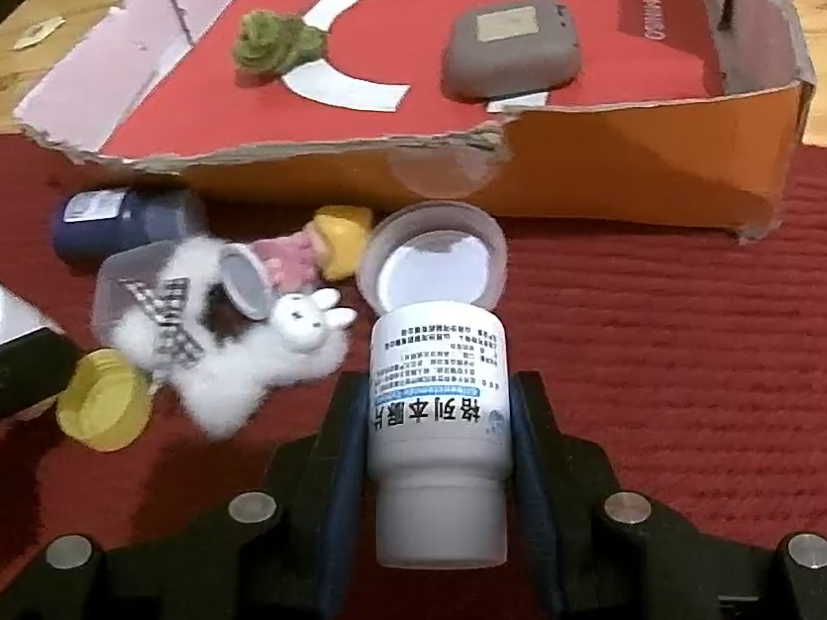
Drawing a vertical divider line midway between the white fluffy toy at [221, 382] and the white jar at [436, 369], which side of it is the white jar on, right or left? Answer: right
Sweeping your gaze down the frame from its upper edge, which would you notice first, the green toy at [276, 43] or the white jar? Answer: the green toy
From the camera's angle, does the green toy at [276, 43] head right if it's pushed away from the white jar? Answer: no
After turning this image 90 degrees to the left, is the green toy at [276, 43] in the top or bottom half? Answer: bottom
